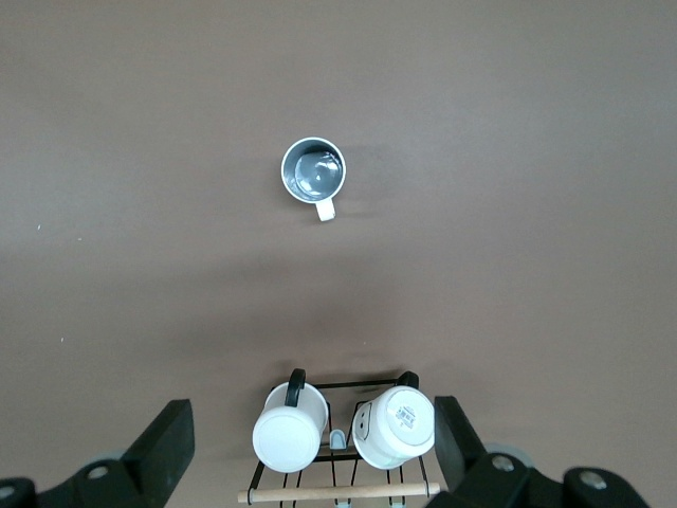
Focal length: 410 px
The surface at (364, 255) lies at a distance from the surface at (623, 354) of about 43.3 centimeters.
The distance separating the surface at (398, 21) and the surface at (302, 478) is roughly 73.1 centimeters.
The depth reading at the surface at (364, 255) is 62.7 centimeters.
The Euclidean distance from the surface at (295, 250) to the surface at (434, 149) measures 25.5 centimeters.
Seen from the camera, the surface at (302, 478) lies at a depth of 68.6 centimeters.
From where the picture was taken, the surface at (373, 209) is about 61.6 centimeters away.
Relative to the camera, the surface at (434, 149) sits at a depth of 59.9 centimeters.
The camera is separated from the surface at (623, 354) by 63.2 centimeters.
